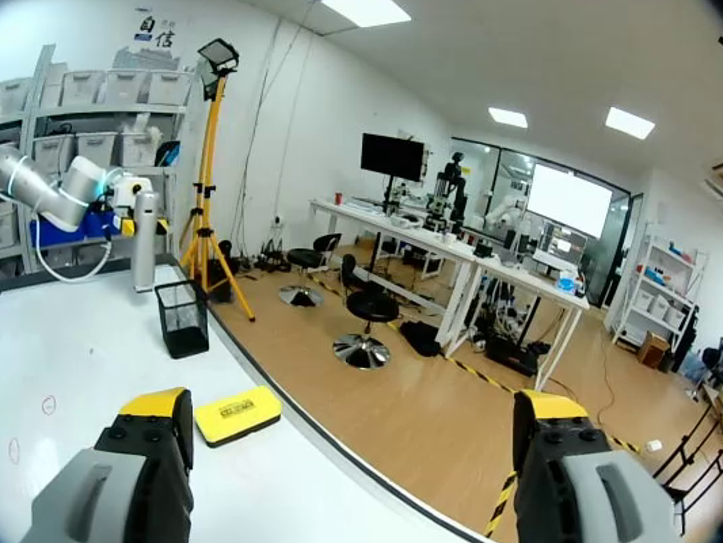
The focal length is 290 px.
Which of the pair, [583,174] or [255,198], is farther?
[583,174]

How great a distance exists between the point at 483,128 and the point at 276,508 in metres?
6.035

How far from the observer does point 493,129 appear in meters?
4.655

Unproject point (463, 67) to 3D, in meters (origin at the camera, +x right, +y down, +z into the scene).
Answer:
(1.259, -2.478, 2.671)

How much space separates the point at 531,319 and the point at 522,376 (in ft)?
1.507

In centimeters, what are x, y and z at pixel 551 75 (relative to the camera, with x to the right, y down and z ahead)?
(205.6, -208.9, 200.5)

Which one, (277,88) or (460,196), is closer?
(277,88)

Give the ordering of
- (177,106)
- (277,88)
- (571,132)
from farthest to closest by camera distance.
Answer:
1. (571,132)
2. (277,88)
3. (177,106)

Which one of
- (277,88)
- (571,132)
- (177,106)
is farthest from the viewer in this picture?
(571,132)

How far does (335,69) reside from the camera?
2.773 meters

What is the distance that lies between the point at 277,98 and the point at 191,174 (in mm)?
1150

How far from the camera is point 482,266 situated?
5.432 ft

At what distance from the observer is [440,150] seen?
5.167 metres

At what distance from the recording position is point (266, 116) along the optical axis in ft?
7.826

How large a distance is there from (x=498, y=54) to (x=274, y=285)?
10.785ft

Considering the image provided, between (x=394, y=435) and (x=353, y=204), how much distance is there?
1.970 m

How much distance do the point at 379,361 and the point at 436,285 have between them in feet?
6.105

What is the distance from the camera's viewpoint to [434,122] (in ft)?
15.642

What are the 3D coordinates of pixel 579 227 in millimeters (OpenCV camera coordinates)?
(1503, -300, 1529)

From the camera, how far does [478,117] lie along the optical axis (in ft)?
14.069

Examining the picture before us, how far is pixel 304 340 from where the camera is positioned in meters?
1.806

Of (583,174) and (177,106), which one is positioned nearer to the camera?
(177,106)

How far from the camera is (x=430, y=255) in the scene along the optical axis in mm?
3507
